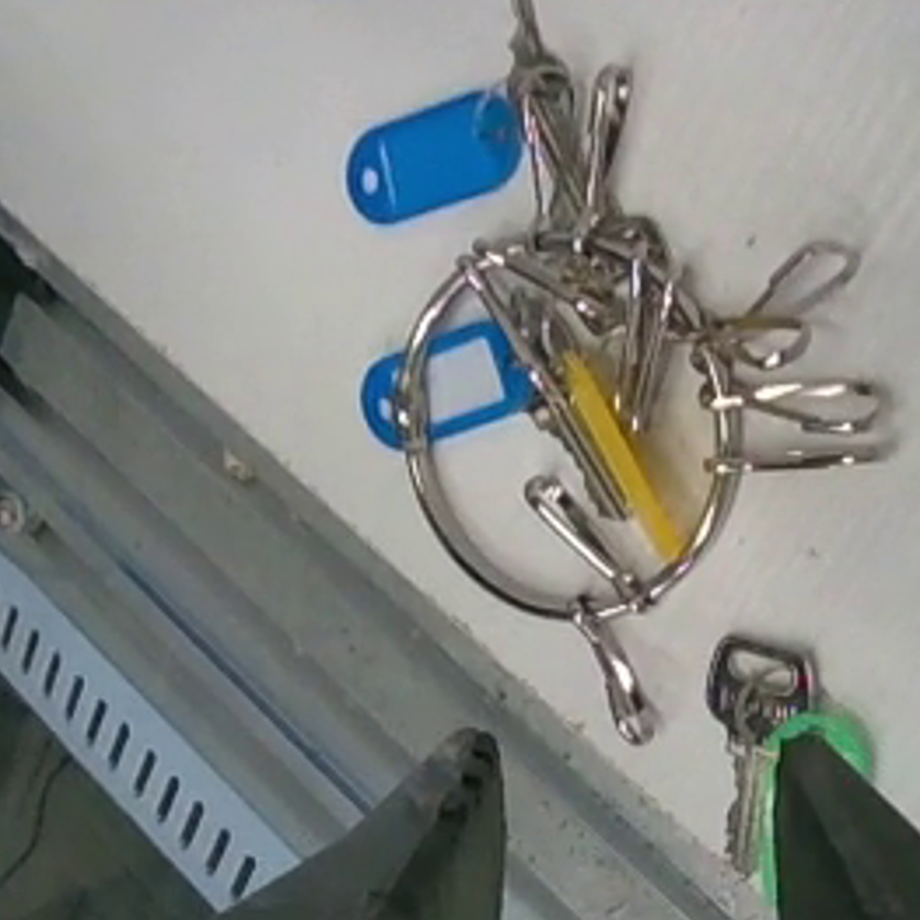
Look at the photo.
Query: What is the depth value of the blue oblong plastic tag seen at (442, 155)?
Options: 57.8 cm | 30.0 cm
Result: 30.0 cm
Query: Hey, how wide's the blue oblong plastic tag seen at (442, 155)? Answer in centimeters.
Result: 2.1 cm
